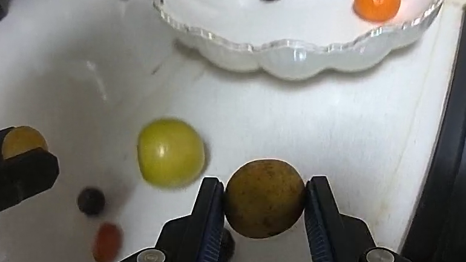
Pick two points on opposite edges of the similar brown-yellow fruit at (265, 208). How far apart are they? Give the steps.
Actual span: about 2.6 cm
Endpoints: (265, 158), (265, 238)
Apparent span = 238 - 158 = 80 px
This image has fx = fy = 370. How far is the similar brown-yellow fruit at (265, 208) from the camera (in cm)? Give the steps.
Distance = focal length * actual span / apparent span = 370 * 2.6 / 80 = 12.0 cm
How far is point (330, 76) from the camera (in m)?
0.31
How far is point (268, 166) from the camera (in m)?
0.12
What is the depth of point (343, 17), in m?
0.36
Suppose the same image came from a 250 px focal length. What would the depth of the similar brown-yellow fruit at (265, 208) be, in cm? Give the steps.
Distance = focal length * actual span / apparent span = 250 * 2.6 / 80 = 8.1 cm
